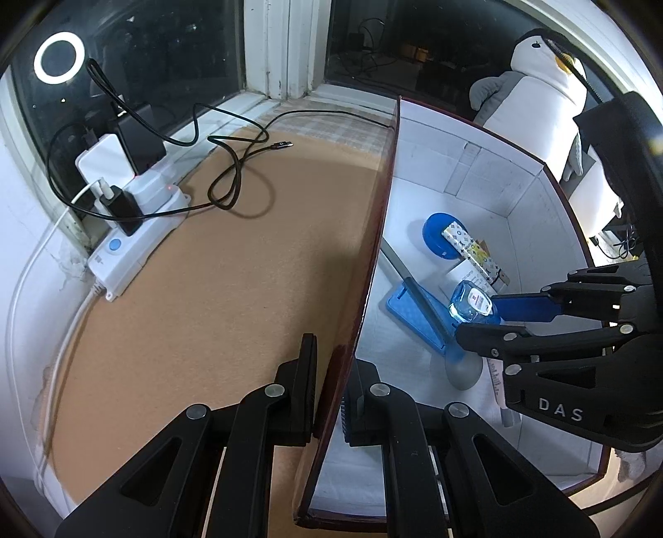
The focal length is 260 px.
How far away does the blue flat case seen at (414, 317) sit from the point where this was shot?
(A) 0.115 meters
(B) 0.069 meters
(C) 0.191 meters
C
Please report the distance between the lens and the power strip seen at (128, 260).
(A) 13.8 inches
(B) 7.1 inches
B
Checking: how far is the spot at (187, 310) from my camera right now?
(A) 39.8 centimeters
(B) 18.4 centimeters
B
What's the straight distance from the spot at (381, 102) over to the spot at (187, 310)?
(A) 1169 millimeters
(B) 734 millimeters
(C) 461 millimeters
C
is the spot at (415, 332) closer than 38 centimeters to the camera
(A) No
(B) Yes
B
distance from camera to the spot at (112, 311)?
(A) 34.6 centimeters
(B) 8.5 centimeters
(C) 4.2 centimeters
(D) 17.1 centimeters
D
